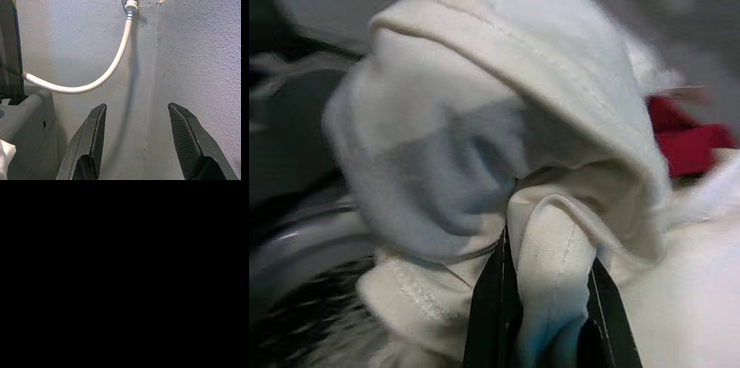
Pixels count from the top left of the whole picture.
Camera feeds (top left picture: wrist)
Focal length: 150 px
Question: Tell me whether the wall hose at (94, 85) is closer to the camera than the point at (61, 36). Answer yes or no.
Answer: Yes

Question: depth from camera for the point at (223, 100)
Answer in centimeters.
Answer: Its depth is about 21.9 centimeters.

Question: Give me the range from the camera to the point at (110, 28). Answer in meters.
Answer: Around 0.473 meters.

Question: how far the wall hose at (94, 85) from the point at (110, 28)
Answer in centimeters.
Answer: ~19.9 centimeters

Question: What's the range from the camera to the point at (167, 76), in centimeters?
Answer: 39.1 centimeters or so.

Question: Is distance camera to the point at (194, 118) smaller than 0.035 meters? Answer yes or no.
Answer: No

